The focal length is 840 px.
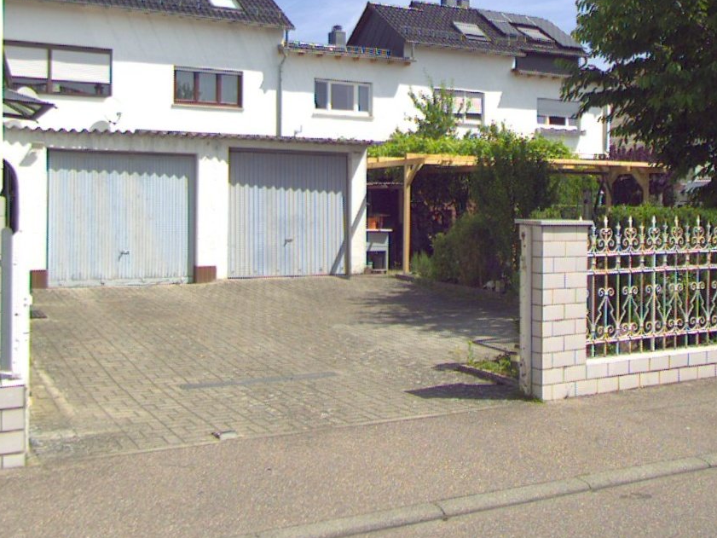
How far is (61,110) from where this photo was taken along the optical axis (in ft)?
86.5

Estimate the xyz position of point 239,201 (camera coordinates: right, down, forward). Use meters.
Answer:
(-2.15, -1.19, 15.23)

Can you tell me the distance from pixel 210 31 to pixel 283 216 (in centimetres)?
1498

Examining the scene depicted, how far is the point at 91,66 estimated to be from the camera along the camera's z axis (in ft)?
87.7

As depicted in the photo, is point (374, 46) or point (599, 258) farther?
point (374, 46)

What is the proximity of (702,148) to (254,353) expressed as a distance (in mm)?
8158

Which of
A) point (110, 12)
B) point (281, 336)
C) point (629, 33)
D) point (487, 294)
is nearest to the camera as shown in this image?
point (281, 336)

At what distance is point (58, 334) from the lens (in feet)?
30.7

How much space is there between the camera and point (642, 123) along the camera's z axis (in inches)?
537

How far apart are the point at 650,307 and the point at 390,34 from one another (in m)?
26.1

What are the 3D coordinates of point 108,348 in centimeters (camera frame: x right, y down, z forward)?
(-255, 77, 869)

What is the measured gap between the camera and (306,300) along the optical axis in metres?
12.5

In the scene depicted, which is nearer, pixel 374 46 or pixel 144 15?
pixel 144 15

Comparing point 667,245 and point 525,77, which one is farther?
point 525,77

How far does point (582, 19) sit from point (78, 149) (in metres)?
8.20

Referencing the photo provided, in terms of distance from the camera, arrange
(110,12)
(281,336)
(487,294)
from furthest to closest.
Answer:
1. (110,12)
2. (487,294)
3. (281,336)

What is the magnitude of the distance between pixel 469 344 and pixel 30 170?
318 inches

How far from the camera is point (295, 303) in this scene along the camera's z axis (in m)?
12.2

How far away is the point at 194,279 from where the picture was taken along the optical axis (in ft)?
48.4

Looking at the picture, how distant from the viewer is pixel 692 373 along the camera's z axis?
7.66 metres

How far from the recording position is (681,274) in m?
8.32

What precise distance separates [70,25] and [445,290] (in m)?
18.4

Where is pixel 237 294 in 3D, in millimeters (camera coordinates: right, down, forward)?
(-1846, 367, 12929)
